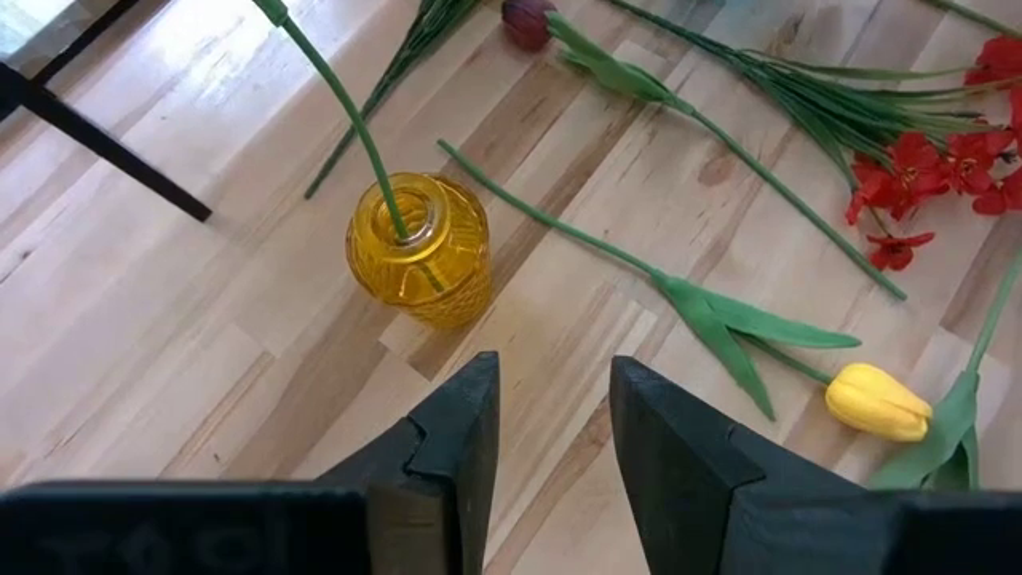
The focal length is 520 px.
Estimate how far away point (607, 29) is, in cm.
38.3
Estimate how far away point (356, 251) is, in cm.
24.8
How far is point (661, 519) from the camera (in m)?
0.08
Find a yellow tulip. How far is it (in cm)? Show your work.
Location: (877, 401)
Endpoints: (865, 432), (892, 377)
Apparent size = √((892 − 865)² + (432 − 377)²) = 61 px
True size ≈ 3.1 cm
Distance = focal length × true size ÷ apparent size = 520 × 3.1 ÷ 61 = 26.4 cm
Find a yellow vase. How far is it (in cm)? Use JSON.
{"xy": [419, 253], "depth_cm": 23.8}
